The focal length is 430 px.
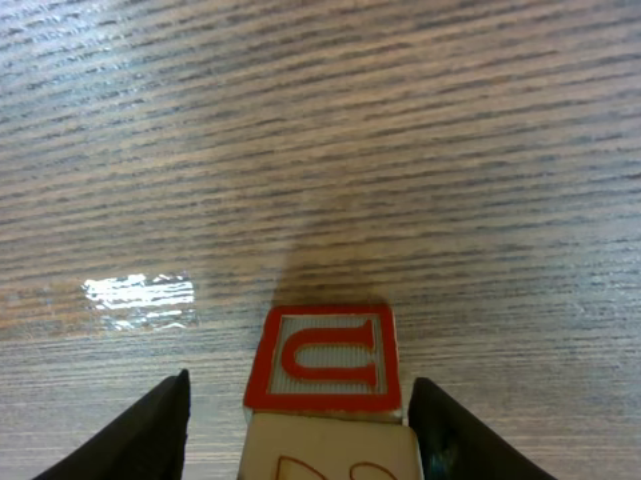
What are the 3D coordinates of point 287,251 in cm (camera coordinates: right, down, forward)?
(-0.7, 0.3, 9.7)

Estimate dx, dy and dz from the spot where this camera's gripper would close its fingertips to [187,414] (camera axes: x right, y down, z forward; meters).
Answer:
(-0.025, 0.004, 0.001)

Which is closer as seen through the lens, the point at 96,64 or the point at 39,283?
the point at 96,64

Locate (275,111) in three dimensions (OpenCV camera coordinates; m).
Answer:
(-0.008, -0.024, 0.081)

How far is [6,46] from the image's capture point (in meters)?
0.077

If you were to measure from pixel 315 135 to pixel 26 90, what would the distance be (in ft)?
0.188

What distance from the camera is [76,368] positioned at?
12.3 centimetres

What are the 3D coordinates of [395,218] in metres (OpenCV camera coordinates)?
(0.015, -0.005, 0.091)

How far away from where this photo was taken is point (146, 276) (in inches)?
4.05

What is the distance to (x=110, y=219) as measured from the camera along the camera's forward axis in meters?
0.095

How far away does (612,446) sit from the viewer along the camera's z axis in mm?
123

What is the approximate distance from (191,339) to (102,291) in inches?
1.01

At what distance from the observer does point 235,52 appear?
7.6 cm

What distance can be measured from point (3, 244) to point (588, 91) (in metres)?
0.128

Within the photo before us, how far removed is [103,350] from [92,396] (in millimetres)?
22

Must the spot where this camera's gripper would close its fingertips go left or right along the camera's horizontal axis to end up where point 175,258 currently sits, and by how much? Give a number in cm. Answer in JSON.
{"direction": "left", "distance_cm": 2.9}

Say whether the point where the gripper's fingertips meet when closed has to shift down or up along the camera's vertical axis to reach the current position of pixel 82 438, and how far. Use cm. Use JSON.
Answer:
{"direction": "down", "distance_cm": 3.2}

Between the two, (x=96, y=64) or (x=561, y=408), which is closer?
(x=96, y=64)

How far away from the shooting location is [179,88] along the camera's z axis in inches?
3.13

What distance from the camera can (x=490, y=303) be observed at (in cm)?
10.0

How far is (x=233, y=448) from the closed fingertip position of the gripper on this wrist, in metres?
0.058

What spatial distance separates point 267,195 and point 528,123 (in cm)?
5.1

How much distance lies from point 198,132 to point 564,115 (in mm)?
67

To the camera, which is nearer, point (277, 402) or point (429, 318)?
point (277, 402)

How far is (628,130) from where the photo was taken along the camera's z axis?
0.079m
